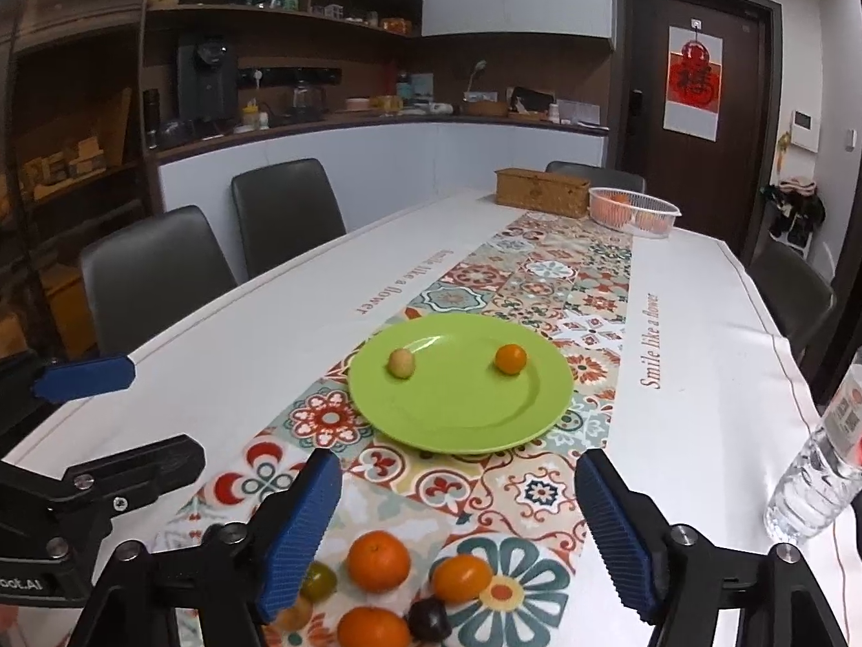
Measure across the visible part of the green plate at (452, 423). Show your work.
Actual size ≈ 21.3 cm
Edges: (347, 370), (571, 398)
Size in the image = √((571 - 347)² + (398 - 370)²) = 226 px
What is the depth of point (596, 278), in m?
0.64
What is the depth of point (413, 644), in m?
0.18
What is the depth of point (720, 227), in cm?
194.1
